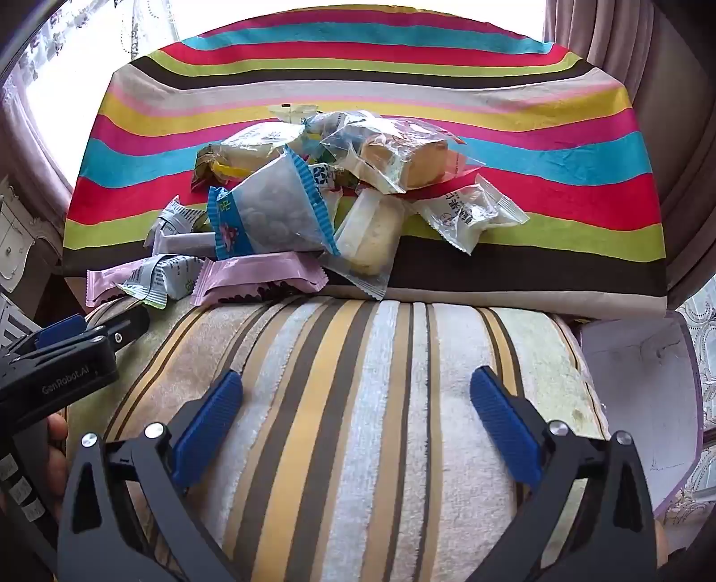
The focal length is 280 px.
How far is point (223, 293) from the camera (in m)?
0.15
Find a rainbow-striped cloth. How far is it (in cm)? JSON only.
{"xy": [553, 130], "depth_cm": 26.7}
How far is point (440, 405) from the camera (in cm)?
10.2
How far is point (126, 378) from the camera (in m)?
0.10
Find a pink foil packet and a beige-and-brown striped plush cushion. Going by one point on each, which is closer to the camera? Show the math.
Pink foil packet: at (249, 276), depth ≈ 15.6 cm
Beige-and-brown striped plush cushion: at (359, 463), depth ≈ 8.2 cm
Depths: 8.2 < 15.6
Closer to the camera: beige-and-brown striped plush cushion
